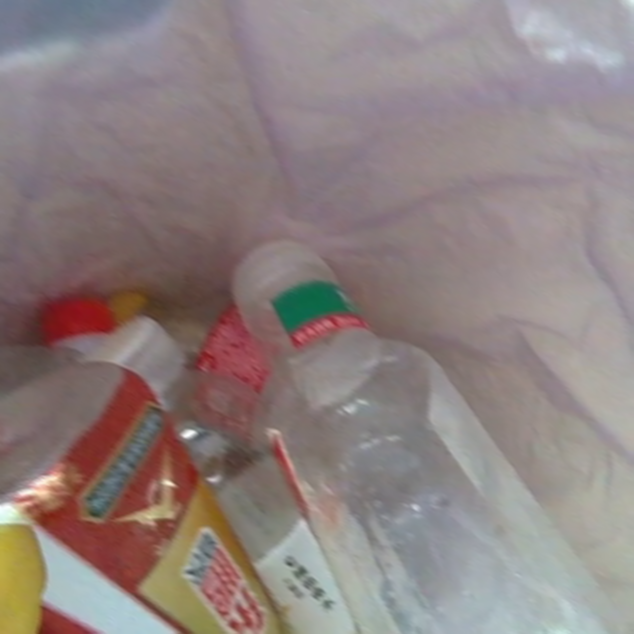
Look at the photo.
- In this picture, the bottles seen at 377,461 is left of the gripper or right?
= right
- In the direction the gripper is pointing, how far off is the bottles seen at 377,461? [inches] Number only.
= 3.8
